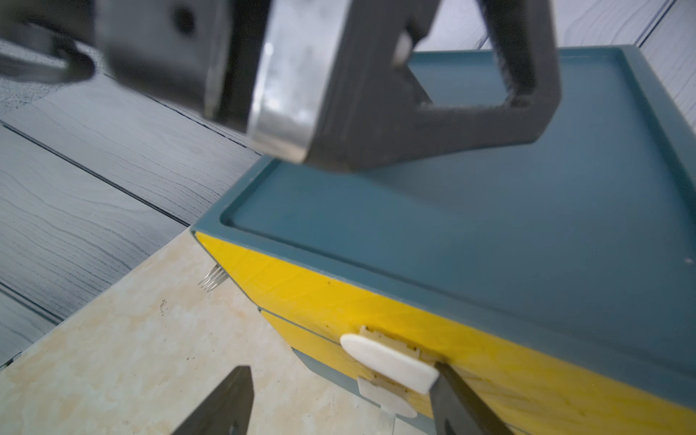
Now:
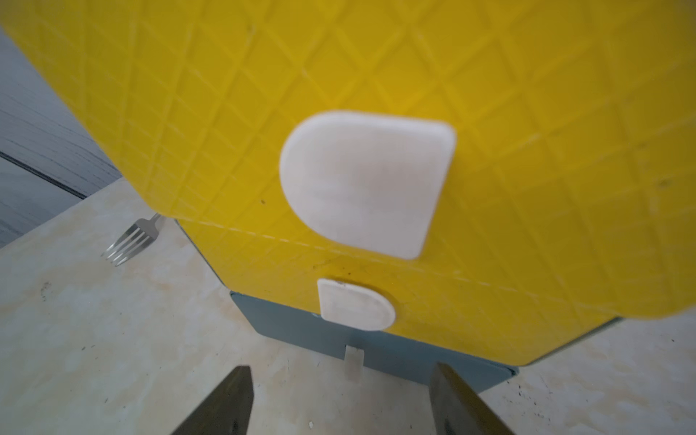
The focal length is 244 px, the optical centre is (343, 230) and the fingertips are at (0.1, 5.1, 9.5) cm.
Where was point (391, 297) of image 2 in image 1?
[412, 405]
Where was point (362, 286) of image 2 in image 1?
[390, 391]
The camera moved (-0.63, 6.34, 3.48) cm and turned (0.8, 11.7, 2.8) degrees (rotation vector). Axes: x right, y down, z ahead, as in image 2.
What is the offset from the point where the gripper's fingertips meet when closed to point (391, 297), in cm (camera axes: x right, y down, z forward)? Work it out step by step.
In image 1: (412, 405)
Lens distortion: small, but non-square pixels can throw off triangulation
Depth by eye ~ 10.3 cm
Right of the camera ~ 2.0 cm
Down from the camera ~ 2.6 cm
Offset = (right, down, depth) - fingertips = (2.0, 2.6, 10.3) - (0.1, 5.1, 9.5) = (1.9, -2.5, 0.8) cm
Would closing now pinch that exact spot? no
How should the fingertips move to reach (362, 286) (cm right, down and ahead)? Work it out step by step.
In image 1: (390, 391)
Lens distortion: small, but non-square pixels can throw off triangulation
Depth by eye ~ 10.1 cm
Right of the camera = (x - centre x) * depth / focal length = (362 - 343) * 10.1 / 244 = 0.8 cm
Down from the camera = (y - centre y) * depth / focal length = (286 - 230) * 10.1 / 244 = 2.3 cm
Offset = (right, down, depth) - fingertips = (0.8, 2.3, 10.1) - (0.1, 5.1, 9.5) = (0.7, -2.8, 0.6) cm
Would closing now pinch that exact spot? no
